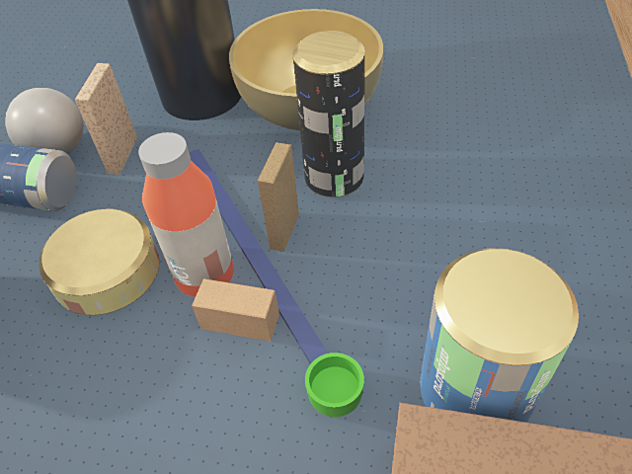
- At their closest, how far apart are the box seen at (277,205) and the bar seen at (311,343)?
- 6 millimeters
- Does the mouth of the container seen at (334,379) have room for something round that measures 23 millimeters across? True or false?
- true
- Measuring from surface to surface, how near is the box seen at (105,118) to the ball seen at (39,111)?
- 28 millimeters
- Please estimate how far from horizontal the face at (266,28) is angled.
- 88 deg
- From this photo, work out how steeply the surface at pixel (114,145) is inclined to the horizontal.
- 89 deg
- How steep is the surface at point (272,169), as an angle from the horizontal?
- 1 deg
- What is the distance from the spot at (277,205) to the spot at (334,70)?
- 106 millimeters
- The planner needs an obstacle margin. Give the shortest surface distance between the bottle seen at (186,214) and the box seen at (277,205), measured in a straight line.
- 32 millimeters
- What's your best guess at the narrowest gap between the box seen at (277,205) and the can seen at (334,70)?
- 26 millimeters
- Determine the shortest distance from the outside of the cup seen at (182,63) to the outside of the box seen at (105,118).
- 43 millimeters
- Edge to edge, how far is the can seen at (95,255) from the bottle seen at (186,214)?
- 12 millimeters
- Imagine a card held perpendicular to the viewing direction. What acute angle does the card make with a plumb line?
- 50 deg
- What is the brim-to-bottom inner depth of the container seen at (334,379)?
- 14 millimeters
